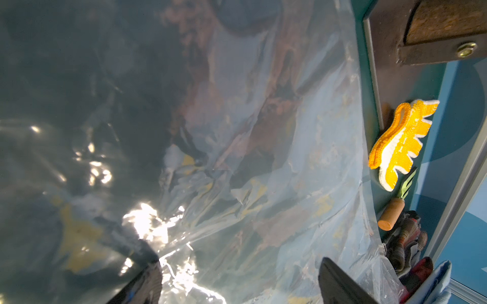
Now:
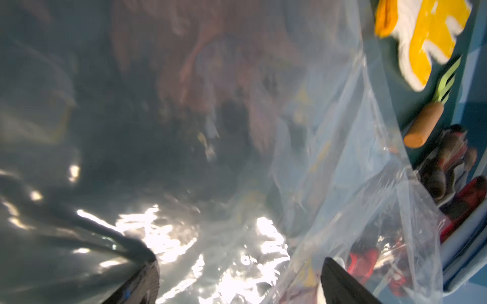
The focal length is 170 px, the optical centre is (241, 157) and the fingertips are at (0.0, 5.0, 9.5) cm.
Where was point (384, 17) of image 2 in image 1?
[374, 159]
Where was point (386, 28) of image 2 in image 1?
[374, 165]
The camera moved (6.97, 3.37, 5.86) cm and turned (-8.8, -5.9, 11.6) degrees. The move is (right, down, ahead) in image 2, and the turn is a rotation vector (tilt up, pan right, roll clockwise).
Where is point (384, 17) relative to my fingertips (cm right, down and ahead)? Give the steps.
Match in image 1: (374, 159)
Lens distortion: small, but non-square pixels can throw off triangulation
Depth ≈ 12.0 cm
Right of the camera ≈ 10.1 cm
Down from the camera ≈ -9.3 cm
Offset = (right, down, depth) - fingertips = (10.1, -9.3, 12.0) - (0.0, 5.0, 9.5) = (10.1, -14.3, 2.5) cm
Between the fingers? no
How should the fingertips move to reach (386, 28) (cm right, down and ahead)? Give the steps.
Match in image 1: (374, 165)
Lens distortion: small, but non-square pixels can throw off triangulation
Depth ≈ 12.3 cm
Right of the camera ≈ 10.5 cm
Down from the camera ≈ -8.8 cm
Offset = (right, down, depth) - fingertips = (10.5, -8.8, 12.3) - (0.0, 5.0, 9.5) = (10.5, -13.8, 2.8) cm
Between the fingers? no
